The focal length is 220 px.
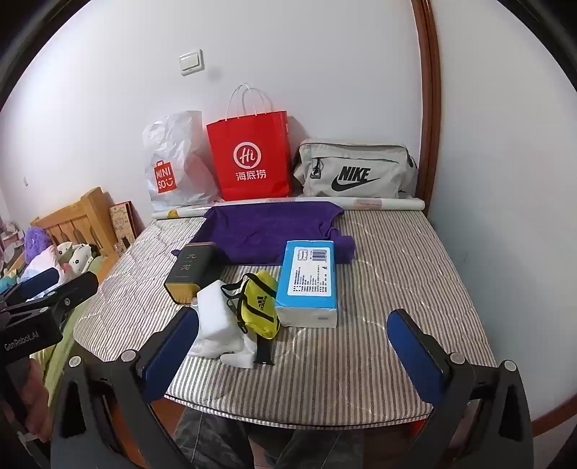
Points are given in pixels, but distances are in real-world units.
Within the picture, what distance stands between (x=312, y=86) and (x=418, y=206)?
50.7cm

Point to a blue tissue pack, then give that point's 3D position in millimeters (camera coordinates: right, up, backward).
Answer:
(310, 281), at (27, -56, -339)

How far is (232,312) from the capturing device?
29.6 centimetres

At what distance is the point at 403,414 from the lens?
8.12 inches

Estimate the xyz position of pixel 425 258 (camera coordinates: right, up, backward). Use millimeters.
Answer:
(300, -28, -442)

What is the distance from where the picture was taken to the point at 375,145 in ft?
1.91

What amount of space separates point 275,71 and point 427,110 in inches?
20.47

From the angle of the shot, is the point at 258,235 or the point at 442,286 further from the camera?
the point at 258,235

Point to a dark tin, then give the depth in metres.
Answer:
(189,274), 0.366 metres

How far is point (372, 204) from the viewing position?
0.60 meters

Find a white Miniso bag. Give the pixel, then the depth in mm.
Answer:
[173, 162], 576 mm

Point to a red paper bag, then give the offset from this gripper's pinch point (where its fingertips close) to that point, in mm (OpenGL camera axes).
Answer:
[252,159], offset (-122, 295, -494)

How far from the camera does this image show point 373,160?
1.921 feet

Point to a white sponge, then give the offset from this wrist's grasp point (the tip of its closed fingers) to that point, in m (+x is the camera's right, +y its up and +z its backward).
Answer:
(216,318), offset (-0.108, -0.065, -0.158)

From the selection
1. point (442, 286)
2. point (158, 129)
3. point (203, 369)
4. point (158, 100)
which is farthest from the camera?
point (158, 100)

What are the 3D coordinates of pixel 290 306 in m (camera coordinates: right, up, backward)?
(-0.004, -0.086, -0.307)

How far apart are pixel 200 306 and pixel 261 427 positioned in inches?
11.26

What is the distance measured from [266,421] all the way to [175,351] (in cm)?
24.5

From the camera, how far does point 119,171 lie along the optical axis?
75.5cm

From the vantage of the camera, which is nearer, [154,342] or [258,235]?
[154,342]

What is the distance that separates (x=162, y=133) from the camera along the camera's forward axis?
54.2 cm

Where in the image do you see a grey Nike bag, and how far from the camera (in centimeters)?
(353, 173), 59.6 centimeters

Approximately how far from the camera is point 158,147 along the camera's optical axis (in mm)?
559
